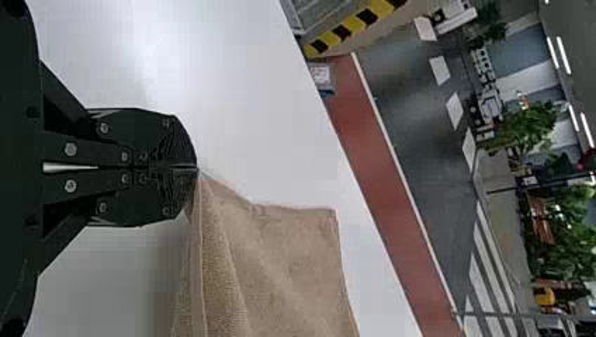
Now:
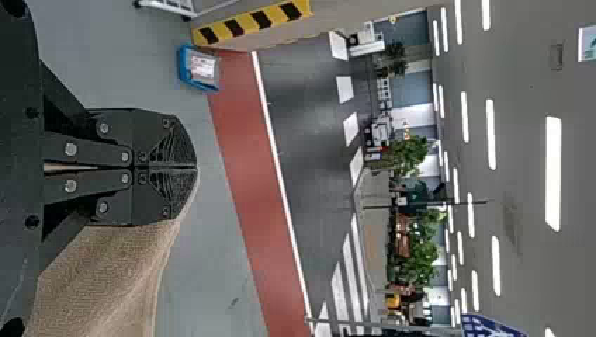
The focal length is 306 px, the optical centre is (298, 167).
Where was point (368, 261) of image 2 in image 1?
[505, 252]
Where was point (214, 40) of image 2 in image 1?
[324, 48]
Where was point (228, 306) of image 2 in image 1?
hidden
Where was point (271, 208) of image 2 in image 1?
[398, 200]
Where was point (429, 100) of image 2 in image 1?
[544, 58]
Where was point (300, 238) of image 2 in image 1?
[429, 228]
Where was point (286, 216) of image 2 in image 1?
[412, 208]
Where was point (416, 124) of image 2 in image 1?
[533, 89]
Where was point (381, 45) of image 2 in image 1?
[472, 13]
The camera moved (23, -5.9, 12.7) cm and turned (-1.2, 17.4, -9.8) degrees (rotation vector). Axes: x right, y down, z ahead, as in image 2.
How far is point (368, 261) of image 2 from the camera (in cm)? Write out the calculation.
Same point in image 1: (505, 252)
Lens distortion: small
Corrected for the turn = (505, 252) rotated by (1.2, -17.4, 9.8) degrees = (376, 257)
Parallax in x = 376 - 368 = 8 px, too small to triangulate
Estimated depth: about 731.1 cm
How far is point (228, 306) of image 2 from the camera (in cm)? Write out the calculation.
Same point in image 1: hidden, so can't triangulate
Estimated depth: about 204.4 cm
